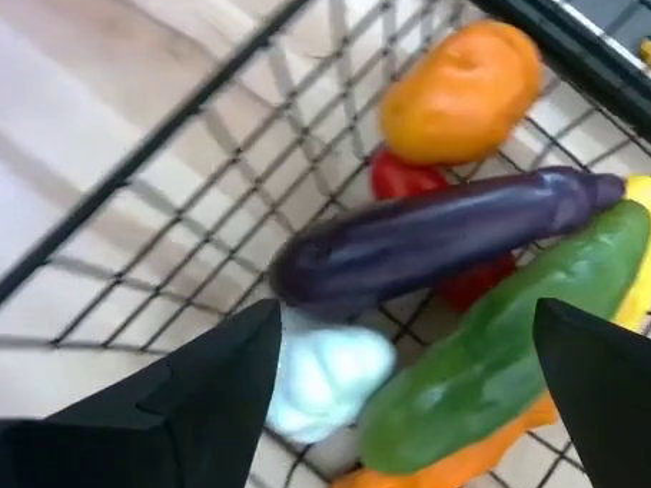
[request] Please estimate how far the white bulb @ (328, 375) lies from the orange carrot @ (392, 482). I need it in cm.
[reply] 6.2
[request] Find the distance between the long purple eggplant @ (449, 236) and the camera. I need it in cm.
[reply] 19.2
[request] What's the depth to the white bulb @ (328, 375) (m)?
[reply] 0.194
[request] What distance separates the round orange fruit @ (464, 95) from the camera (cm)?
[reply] 20.1
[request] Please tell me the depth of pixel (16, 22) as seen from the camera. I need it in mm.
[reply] 267
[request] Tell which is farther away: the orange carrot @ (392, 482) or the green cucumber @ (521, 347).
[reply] orange carrot
